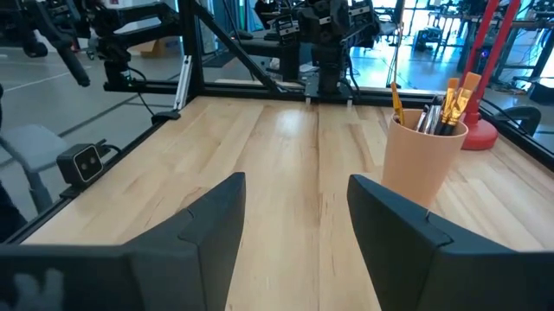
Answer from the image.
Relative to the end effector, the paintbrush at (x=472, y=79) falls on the right.
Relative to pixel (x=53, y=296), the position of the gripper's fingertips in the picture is higher.
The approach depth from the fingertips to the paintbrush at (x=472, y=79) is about 8.4 in.
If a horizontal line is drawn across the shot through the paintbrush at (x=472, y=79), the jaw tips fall below it.
